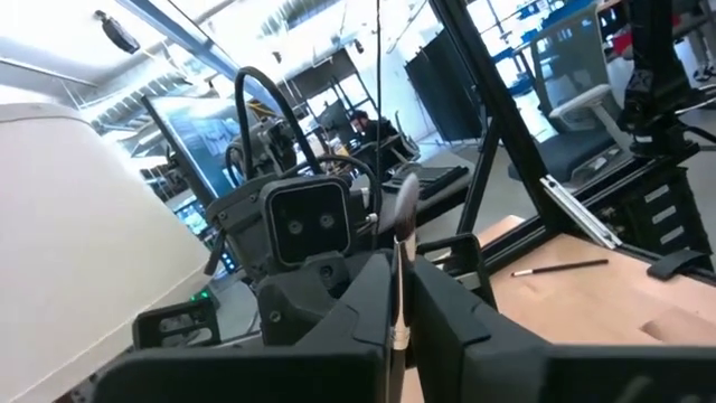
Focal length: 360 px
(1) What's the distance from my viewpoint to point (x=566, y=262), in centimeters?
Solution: 55.4 cm
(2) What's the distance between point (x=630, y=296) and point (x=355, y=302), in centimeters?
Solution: 49.2 cm
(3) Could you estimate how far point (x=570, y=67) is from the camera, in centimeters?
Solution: 182.5 cm
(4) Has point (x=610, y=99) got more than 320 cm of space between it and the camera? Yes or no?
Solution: no
